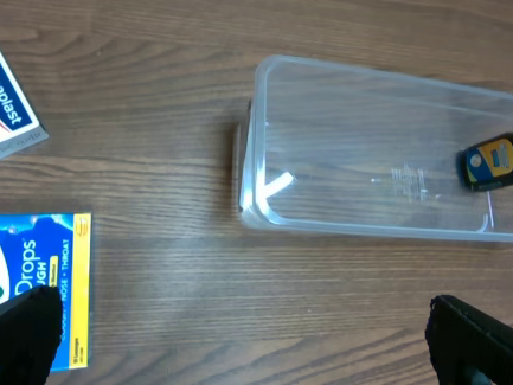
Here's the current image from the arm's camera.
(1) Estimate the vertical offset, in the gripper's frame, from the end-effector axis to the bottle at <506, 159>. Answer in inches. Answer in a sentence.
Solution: Go 3.2 inches down.
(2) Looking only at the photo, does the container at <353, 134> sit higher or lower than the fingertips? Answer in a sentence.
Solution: The container at <353, 134> is higher in the photo.
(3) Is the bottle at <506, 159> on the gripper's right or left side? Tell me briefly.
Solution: Right for the bottle at <506, 159>.
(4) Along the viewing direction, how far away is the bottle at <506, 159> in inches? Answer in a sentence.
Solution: It's roughly 14.7 inches from the lens.
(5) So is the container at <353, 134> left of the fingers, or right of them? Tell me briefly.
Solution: Right!
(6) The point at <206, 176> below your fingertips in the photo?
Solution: No.
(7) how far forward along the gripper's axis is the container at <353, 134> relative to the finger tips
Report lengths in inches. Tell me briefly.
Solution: Around 12.5 inches forward.
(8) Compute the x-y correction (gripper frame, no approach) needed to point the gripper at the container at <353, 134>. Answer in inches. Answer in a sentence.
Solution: Go 4.7 inches right and 2.8 inches down.
